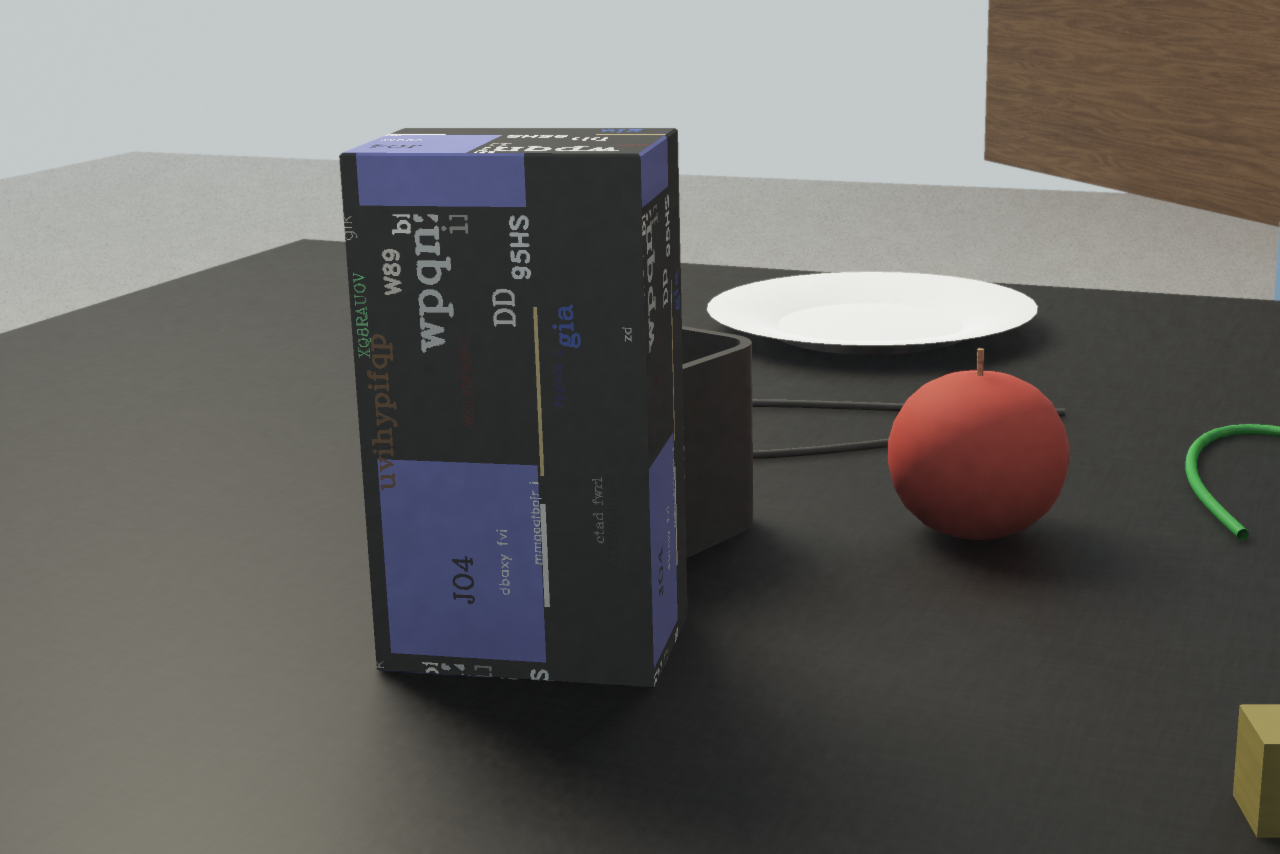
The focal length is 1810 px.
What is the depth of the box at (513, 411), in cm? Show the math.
True size ≈ 17.6 cm
Edges: (508, 128), (519, 679)
Apparent size = √((519 - 508)² + (679 - 128)²) = 551 px
Distance from the camera = focal length · true size / apparent size = 1810 · 17.6 / 551 = 57.8 cm
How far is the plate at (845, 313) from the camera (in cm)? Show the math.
True size ≈ 18.0 cm
Edges: (709, 313), (1035, 313)
Apparent size = 1035 - 709 = 326 px
Distance from the camera = focal length · true size / apparent size = 1810 · 18.0 / 326 = 99.9 cm
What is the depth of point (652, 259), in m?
0.55
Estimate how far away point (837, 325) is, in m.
1.02
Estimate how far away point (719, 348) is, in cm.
71.4
